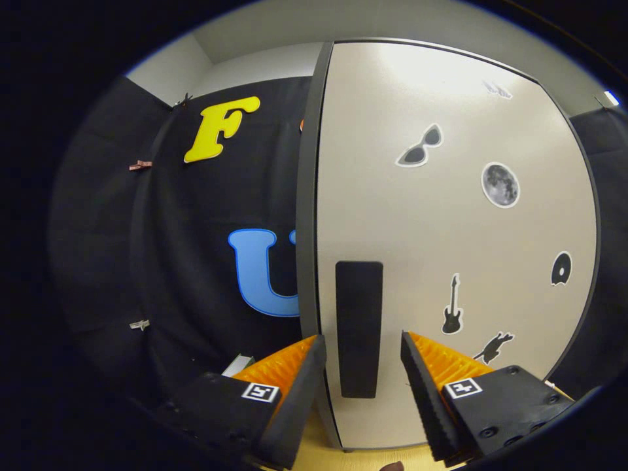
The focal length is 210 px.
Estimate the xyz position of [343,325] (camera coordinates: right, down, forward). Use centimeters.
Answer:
(2.1, 8.4, 16.1)

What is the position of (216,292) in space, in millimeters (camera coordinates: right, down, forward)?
(-357, 223, 689)

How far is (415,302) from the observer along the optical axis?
6.06 inches

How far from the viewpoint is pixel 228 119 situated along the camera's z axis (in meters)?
0.697

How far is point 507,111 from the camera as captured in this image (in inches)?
4.95

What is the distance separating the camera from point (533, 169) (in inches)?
4.80

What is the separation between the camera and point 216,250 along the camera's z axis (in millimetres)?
695

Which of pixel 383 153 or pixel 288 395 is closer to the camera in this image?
pixel 288 395

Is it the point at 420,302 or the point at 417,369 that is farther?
the point at 420,302

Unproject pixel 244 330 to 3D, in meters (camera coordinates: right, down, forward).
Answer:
(-0.267, 0.373, 0.671)

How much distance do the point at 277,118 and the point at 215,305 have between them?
2.602ft

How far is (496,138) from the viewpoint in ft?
0.439

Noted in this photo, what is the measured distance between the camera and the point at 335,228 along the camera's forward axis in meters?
0.171

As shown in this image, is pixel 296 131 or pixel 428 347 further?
pixel 296 131

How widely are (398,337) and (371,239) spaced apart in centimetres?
10.3

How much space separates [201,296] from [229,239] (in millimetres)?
275

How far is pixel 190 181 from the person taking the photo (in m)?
0.714

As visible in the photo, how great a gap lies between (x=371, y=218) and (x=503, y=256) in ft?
0.424

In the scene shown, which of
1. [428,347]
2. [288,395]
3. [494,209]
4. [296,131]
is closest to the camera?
[288,395]

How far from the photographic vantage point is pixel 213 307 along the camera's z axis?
687mm

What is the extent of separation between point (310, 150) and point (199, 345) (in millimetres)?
930

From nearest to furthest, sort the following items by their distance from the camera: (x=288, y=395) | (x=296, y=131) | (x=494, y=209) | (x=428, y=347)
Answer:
(x=288, y=395)
(x=428, y=347)
(x=494, y=209)
(x=296, y=131)

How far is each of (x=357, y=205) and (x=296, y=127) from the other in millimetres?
648
